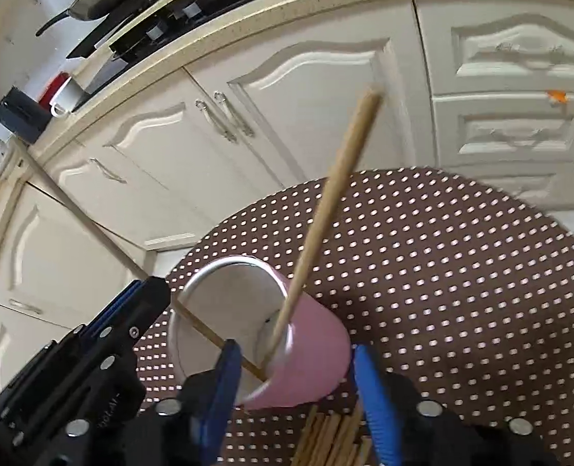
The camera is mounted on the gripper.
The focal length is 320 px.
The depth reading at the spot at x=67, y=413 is 74 mm.
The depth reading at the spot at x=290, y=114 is 621 mm.
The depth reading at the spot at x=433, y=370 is 195 mm.
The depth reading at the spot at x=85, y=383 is 83 mm.
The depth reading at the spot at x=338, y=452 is 193 mm.
